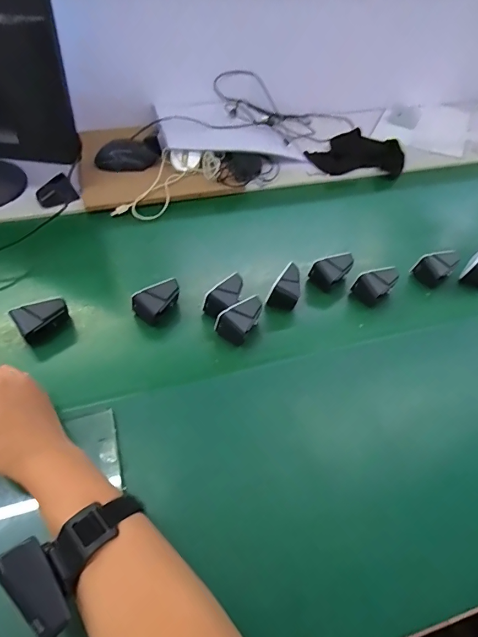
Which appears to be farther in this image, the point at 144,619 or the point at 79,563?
the point at 79,563

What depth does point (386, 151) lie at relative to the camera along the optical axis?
0.865 m

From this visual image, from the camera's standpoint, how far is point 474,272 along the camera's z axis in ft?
2.073

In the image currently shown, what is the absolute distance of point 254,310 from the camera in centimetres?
54.5

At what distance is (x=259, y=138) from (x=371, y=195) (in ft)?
0.870

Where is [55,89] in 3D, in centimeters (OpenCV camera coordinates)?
(-28.5, -35.6, 63.3)

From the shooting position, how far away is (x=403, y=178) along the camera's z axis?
0.879 meters

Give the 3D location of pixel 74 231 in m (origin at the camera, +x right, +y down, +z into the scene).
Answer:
(-0.272, -0.144, 0.672)

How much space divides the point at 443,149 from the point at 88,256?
817mm

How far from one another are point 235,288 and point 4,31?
478 millimetres

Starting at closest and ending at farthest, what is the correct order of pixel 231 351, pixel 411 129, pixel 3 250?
1. pixel 231 351
2. pixel 3 250
3. pixel 411 129

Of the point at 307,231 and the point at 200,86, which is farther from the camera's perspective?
the point at 200,86

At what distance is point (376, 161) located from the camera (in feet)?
2.798

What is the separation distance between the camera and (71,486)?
38.2 cm

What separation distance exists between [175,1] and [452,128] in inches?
27.73

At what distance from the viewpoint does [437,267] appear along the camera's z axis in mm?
626

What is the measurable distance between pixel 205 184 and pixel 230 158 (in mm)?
83

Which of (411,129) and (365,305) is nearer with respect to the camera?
(365,305)

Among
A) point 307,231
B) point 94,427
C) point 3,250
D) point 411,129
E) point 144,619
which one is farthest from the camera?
point 411,129

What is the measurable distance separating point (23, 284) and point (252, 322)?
0.361m

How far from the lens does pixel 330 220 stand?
2.760ft

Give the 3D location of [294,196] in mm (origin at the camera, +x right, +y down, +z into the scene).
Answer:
(108, -239, 796)

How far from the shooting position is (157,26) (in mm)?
881
